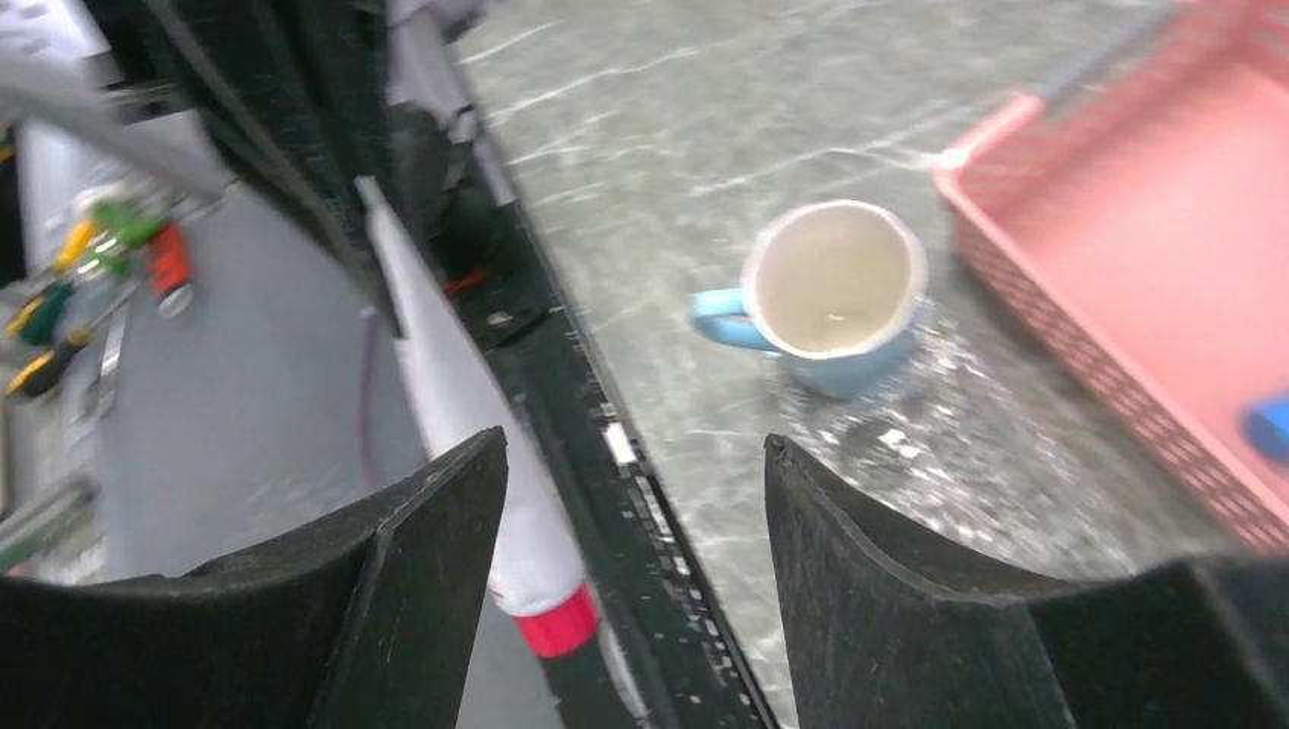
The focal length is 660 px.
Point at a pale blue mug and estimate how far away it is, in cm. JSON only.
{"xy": [826, 302], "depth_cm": 40.1}
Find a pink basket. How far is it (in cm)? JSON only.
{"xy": [1116, 183], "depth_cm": 38.8}
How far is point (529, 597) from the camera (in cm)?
21.1
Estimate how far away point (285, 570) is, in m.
0.07
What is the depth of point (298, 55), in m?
0.15
